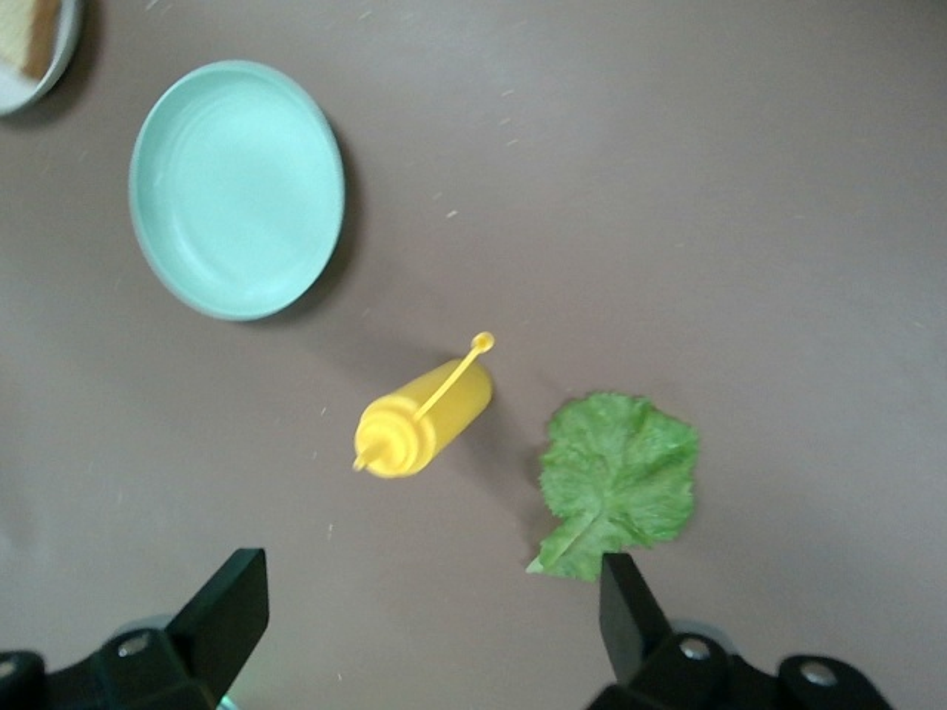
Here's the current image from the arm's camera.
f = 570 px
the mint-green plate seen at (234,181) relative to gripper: left: 0.190 m; up: 0.170 m; forward: 0.339 m
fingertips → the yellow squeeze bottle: 0.155 m
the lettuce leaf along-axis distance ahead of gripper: 0.255 m
